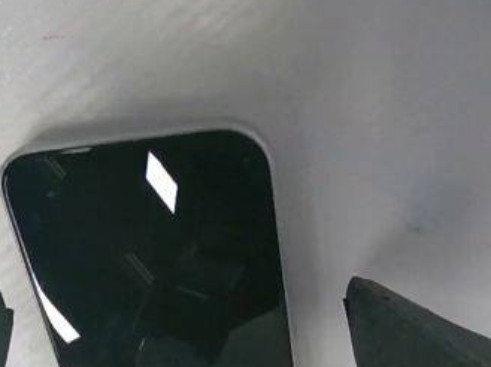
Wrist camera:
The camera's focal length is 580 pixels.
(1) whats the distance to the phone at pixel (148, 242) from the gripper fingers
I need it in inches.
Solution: 0.6 in.
